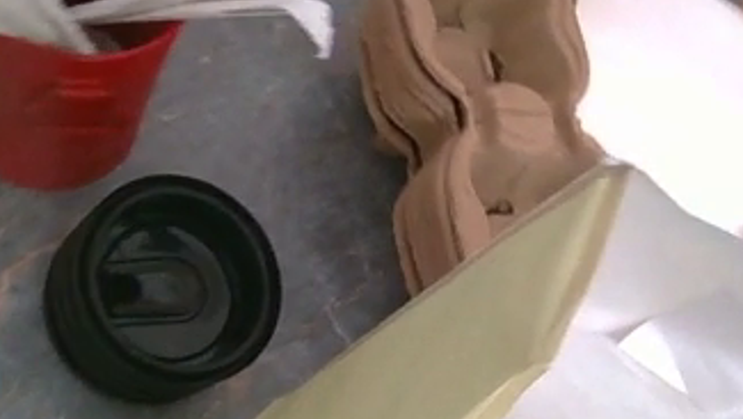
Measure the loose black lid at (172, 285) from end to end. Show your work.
Real size ≈ 9.7 cm
Edges: (82, 376), (247, 211)
Apparent size = √((247 - 82)² + (376 - 211)²) = 233 px
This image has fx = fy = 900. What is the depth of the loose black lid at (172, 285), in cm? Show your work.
Depth = focal length × real size / apparent size = 900 × 9.7 / 233 = 37.5 cm
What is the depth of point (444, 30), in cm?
48.1
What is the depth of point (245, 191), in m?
0.46
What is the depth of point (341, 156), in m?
0.49
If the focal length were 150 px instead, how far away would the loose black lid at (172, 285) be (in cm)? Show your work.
Depth = focal length × real size / apparent size = 150 × 9.7 / 233 = 6.2 cm
